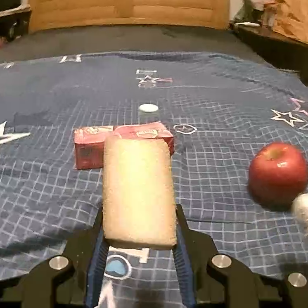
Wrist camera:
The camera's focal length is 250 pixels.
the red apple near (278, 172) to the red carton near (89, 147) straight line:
0.227 m
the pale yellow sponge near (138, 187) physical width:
0.032 m
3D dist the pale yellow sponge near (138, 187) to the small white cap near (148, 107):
0.406 m
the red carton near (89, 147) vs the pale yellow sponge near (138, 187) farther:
The red carton
